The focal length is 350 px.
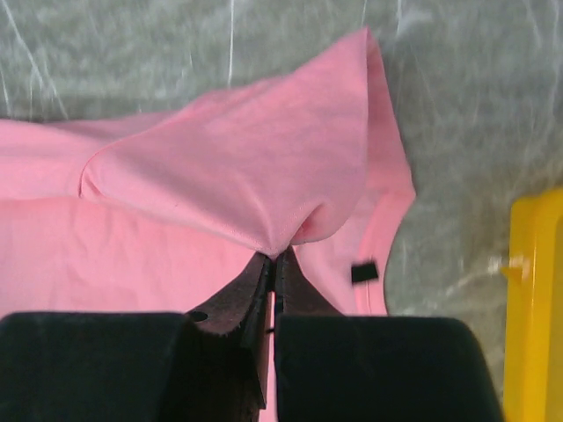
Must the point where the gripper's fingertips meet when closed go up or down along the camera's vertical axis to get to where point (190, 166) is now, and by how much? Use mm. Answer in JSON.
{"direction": "up", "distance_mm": 46}

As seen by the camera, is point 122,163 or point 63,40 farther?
point 63,40

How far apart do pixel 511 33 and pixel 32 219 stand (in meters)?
0.41

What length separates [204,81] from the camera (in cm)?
26.2

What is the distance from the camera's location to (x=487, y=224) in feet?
0.83

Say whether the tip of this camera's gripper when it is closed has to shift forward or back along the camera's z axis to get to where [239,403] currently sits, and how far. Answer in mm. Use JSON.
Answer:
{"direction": "back", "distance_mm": 85}

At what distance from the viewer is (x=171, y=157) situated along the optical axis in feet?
0.78

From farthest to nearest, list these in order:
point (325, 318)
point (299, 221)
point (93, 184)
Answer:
point (93, 184) > point (299, 221) > point (325, 318)

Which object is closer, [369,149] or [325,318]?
[325,318]

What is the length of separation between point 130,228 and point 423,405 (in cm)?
30.7

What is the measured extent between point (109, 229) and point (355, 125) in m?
0.23

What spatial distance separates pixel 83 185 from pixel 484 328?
1.109 feet

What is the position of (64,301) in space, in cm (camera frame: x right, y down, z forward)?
(-21.1, 8.7, 32.3)

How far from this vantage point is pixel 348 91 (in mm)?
215

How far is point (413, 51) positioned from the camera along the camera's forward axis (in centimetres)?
23.7

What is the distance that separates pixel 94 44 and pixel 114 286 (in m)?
0.20

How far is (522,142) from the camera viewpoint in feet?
0.78

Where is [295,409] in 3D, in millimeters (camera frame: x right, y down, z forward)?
(1, 17, 29)

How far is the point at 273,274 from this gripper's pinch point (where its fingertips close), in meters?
0.04

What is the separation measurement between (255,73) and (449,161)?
155 mm

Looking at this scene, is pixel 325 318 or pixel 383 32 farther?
pixel 383 32

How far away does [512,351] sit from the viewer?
24.3 cm

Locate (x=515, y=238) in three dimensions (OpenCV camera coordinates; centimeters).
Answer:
(15.9, 2.1, 24.0)

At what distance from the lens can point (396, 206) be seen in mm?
261

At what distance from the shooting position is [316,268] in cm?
28.0

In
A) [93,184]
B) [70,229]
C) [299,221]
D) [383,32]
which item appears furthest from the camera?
[70,229]

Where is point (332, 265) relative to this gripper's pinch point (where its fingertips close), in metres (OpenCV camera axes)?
(0.040, 0.026, 0.129)
